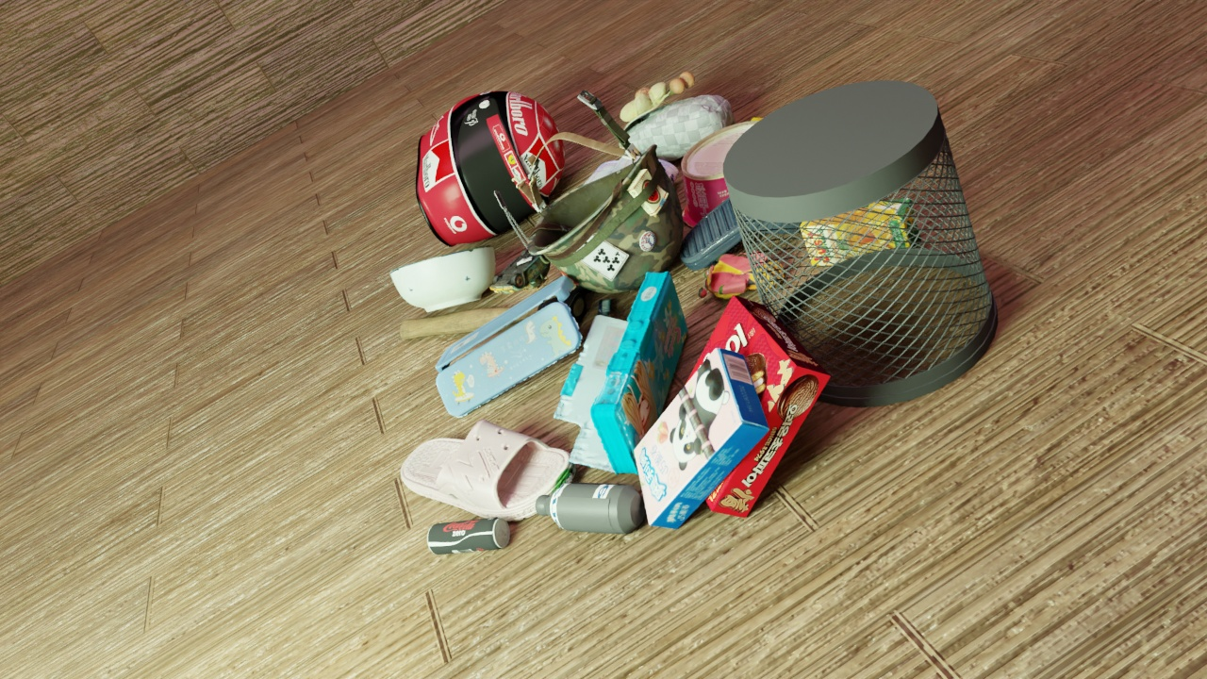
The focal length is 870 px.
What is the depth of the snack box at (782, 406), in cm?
78.7
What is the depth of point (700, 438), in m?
0.752
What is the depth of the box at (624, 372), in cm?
93.3
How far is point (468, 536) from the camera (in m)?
0.858
